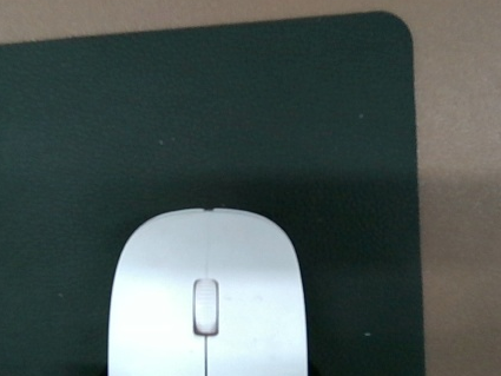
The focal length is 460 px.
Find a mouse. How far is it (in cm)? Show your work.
Location: (208, 364)
Edges: (109, 355), (307, 355)
Apparent size = 307 - 109 = 198 px
Physical size ≈ 5.6 cm
Distance = focal length × physical size / apparent size = 460 × 5.6 / 198 = 13.0 cm
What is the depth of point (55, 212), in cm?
15.1
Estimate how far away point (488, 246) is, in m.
0.159
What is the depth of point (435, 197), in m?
0.156
